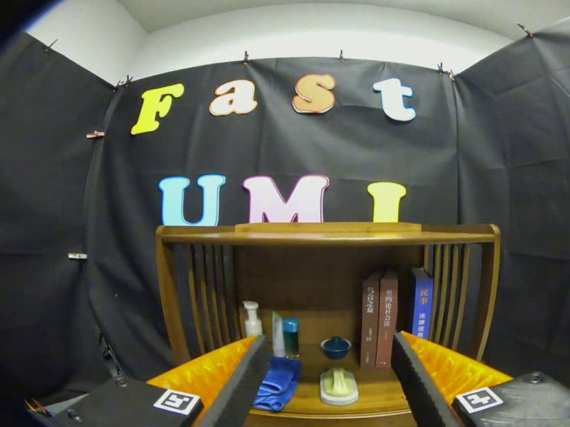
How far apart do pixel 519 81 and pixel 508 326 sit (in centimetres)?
114.0

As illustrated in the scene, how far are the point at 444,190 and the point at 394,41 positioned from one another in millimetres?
1075

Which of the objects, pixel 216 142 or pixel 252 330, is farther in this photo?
pixel 216 142

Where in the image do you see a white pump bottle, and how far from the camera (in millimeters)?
(250, 319), 598 millimeters

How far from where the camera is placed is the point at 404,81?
108.7 cm

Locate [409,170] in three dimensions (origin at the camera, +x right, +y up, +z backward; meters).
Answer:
(0.520, 0.217, -1.031)

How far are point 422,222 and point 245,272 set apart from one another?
753 millimetres

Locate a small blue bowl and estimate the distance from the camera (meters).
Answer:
(335,345), 0.574 meters

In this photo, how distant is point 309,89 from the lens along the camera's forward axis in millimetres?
1120

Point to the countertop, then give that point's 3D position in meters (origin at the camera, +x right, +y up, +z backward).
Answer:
(379,397), at (0.168, -0.418, -0.383)

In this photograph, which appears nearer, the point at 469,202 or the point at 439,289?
the point at 439,289

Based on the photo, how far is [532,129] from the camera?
613 mm

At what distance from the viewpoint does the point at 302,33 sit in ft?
4.010

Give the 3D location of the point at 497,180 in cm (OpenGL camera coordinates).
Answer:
(84.4, 17.4, -82.7)

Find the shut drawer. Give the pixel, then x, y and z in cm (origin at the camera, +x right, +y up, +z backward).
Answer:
[325,425], at (4.9, -43.6, -32.8)

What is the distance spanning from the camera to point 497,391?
0.153ft

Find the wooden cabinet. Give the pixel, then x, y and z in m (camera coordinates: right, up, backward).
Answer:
(325, 306), at (0.104, -0.291, -0.679)

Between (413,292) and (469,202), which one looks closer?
(413,292)

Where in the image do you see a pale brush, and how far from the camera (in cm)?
(338,386), 40.5 cm

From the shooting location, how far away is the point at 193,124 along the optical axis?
1148 millimetres

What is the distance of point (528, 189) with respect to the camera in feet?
2.155

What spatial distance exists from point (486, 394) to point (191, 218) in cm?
114.7

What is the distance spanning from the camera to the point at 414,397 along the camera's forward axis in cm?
7.8
